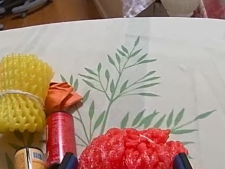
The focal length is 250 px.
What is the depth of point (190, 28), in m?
0.33
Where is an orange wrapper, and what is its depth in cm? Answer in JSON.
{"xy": [61, 95], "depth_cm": 22.2}
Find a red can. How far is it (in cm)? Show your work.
Position in the image: (61, 136)
Opposite edges: (46, 140), (75, 139)
Size in the image = sqrt((75 - 46)^2 + (140 - 139)^2) = 29 px
True size ≈ 2.2 cm
Depth = focal length * true size / size in the image = 250 * 2.2 / 29 = 19.0 cm
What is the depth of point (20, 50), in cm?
32.7
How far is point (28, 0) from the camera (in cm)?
215.4
